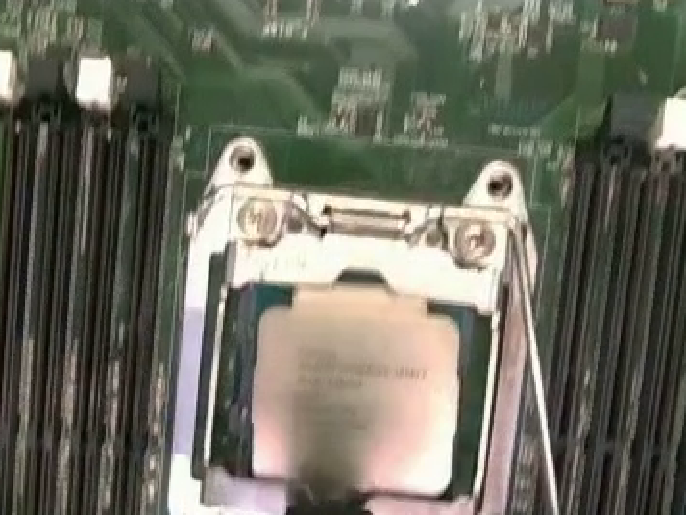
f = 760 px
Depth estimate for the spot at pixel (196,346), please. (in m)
I'd estimate 0.169 m.
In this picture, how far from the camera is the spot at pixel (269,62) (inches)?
6.6 in from the camera.
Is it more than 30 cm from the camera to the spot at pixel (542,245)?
no
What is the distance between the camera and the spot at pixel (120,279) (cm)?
About 16.8 cm.
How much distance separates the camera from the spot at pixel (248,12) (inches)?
I'd estimate 6.5 in.
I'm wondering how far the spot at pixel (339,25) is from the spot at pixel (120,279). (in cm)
I get 7.4 cm.
